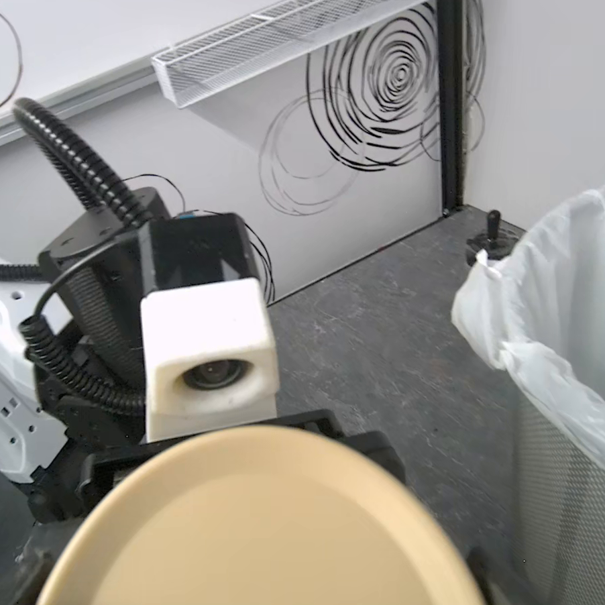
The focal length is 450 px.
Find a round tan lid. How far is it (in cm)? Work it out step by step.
Position in the image: (259, 585)
Opposite edges: (51, 573), (469, 573)
Span in pixels = 469 - 51 = 418 px
Real span ≈ 6.9 cm
Distance = focal length · real span / span in pixels = 450 · 6.9 / 418 = 7.4 cm
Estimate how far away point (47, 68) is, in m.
0.581
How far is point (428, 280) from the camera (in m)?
0.735
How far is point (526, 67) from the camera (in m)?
0.674
